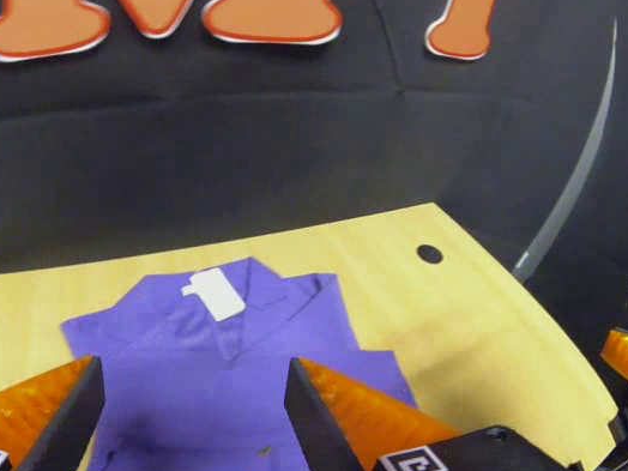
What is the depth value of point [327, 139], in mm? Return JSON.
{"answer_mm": 535}

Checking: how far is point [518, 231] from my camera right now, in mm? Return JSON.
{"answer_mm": 880}

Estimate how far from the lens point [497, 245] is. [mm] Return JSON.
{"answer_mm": 910}

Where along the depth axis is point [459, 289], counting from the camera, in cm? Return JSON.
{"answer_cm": 65.7}

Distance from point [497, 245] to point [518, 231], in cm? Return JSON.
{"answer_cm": 6.7}

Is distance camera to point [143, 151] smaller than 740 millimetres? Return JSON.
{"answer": true}

